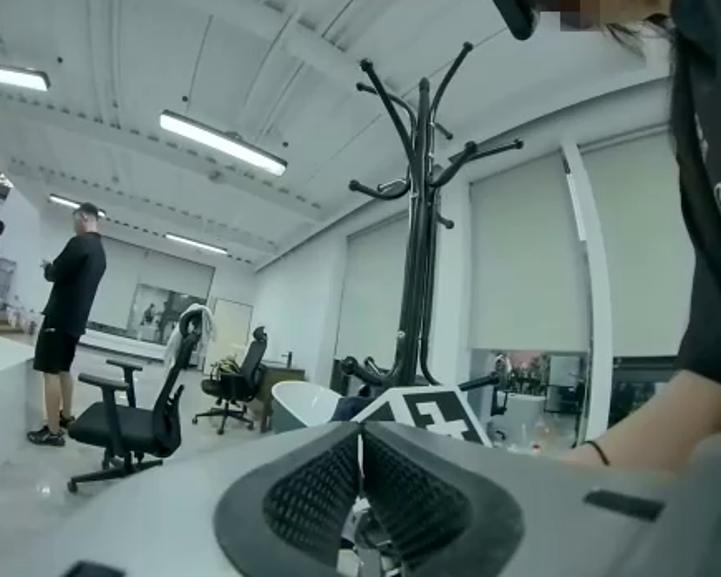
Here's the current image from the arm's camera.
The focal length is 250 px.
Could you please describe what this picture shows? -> It shows a bright white office seen from a gripper, with a black coat stand in the middle, black office chairs, a person in dark clothes standing on the left, and part of another person close by on the right.
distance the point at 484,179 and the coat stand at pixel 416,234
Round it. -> ~2.0 m
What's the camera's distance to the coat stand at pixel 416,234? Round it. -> ~0.4 m
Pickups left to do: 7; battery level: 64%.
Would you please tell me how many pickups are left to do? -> There are 7 pickups left to do.
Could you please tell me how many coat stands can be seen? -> There is one coat stand.
